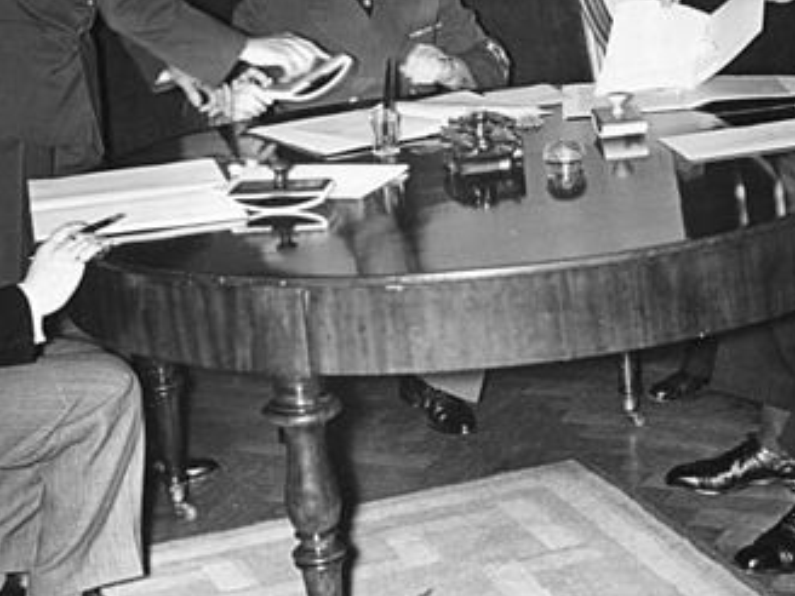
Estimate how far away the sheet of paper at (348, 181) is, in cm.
346.5
